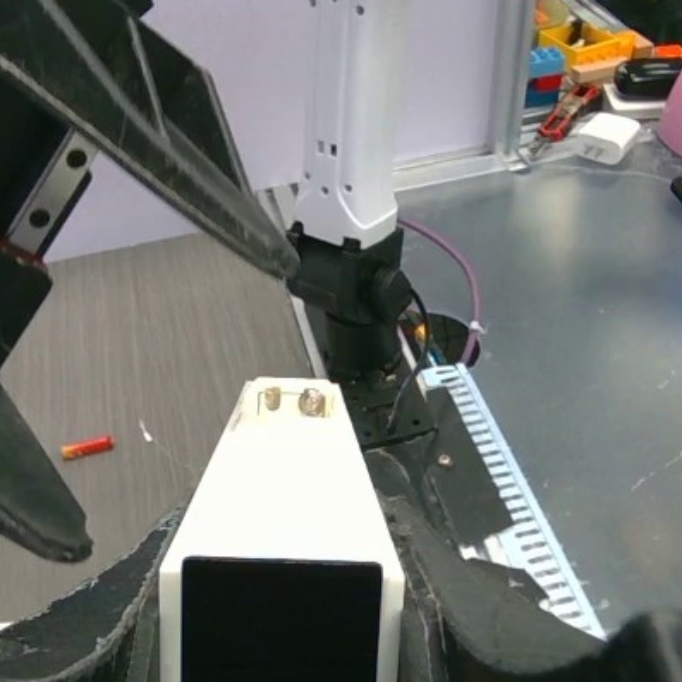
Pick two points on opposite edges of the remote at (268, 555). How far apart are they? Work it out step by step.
True size ≈ 2.9 cm
Edges: (166, 553), (398, 558)
Size in the image = √((398 - 166)² + (558 - 553)²) = 232 px
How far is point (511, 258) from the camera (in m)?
0.745
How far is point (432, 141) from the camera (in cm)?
86.6
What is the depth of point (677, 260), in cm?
71.7
